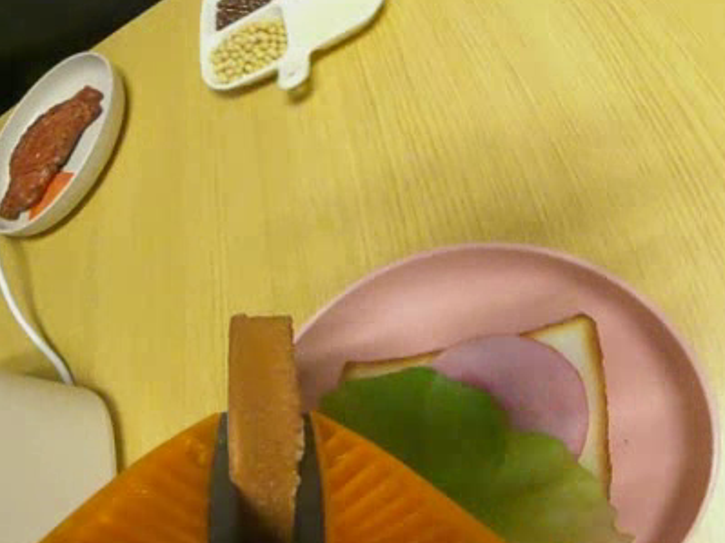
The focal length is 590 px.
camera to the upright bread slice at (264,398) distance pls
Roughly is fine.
about 134 mm
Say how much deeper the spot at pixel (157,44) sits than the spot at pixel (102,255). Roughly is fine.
about 76 mm
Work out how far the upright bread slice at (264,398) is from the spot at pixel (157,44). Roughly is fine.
about 491 mm
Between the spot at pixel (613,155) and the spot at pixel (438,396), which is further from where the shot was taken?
the spot at pixel (613,155)
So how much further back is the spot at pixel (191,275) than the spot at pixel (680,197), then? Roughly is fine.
about 131 mm
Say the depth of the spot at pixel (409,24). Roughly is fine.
about 352 mm
